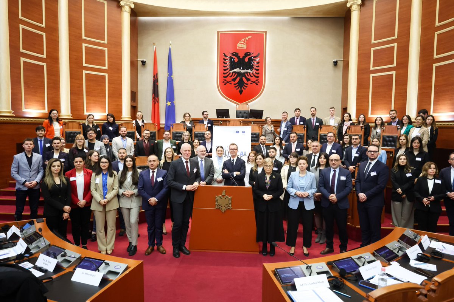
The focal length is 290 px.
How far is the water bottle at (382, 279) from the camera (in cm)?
185.9
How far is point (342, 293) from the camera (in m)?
1.817
